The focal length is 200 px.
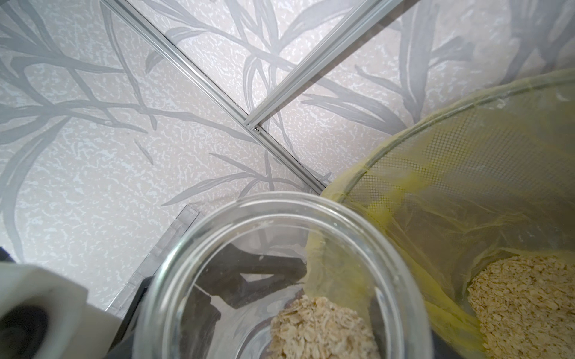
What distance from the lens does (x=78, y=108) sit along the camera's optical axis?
47.8cm

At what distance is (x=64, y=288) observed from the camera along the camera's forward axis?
0.230ft

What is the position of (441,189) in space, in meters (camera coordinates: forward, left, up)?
(0.247, -0.197, -0.010)

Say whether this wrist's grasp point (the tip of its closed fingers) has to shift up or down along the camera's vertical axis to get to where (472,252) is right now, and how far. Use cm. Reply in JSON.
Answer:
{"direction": "down", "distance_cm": 4.5}

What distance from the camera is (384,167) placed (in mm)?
241

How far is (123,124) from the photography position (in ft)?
1.699

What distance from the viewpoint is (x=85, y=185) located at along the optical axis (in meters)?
0.475

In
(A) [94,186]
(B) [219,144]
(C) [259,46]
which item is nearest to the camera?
(C) [259,46]

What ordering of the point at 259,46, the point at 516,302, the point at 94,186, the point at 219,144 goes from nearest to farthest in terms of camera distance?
the point at 516,302 < the point at 259,46 < the point at 94,186 < the point at 219,144

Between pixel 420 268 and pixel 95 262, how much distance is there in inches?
26.01

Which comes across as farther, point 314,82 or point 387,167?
point 314,82

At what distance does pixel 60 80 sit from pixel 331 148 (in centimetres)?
67.6

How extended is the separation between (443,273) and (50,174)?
0.783 metres

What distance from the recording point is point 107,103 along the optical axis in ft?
1.658

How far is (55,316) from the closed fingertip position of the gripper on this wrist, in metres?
0.082

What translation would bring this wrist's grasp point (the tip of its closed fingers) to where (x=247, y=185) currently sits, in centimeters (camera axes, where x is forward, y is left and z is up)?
(57.2, 11.1, 3.8)

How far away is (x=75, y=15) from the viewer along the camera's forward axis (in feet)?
1.597

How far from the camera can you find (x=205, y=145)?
612mm

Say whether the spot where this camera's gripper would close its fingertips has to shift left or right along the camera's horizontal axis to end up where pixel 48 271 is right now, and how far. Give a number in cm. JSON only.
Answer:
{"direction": "left", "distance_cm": 7.7}

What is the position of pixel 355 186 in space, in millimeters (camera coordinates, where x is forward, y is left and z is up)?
(244, -91, -6)

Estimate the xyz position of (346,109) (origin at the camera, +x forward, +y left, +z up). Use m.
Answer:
(0.442, -0.144, 0.147)

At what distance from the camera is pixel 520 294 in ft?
0.865

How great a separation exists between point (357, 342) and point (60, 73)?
28.58 inches

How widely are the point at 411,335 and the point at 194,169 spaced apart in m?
0.607

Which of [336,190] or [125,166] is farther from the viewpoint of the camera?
[125,166]

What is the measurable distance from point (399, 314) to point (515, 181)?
0.779ft

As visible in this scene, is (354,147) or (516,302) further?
(354,147)
